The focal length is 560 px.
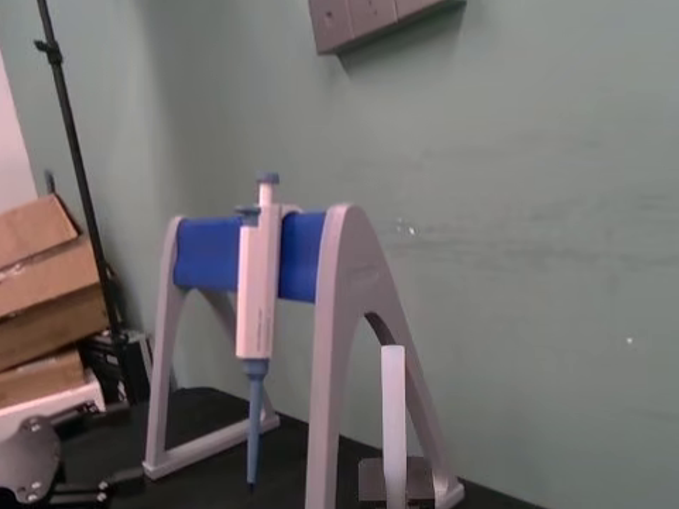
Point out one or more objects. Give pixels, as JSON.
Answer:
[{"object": "rod", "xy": [394, 419]}]

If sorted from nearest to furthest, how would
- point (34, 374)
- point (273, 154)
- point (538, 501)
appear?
point (538, 501) < point (273, 154) < point (34, 374)

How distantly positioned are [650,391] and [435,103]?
0.46 meters

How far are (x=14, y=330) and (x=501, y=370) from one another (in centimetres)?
148.3

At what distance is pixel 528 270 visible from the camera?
2.335ft

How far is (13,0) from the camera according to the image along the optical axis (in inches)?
83.22

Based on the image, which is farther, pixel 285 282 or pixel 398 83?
pixel 398 83

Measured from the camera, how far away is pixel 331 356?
385mm

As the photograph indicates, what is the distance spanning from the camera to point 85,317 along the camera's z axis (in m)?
1.76

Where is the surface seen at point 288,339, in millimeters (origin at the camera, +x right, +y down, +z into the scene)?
(-103, 174, 1141)

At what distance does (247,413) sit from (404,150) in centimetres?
43.8

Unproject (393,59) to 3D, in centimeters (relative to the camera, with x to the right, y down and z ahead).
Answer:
(7.8, -28.2, 81.0)

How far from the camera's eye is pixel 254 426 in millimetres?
437

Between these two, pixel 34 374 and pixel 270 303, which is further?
pixel 34 374

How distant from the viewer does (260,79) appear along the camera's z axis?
1.06 meters

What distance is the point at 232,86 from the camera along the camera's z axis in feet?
3.71

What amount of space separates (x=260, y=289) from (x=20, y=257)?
1.53 m

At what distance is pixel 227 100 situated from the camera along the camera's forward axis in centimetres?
115.4
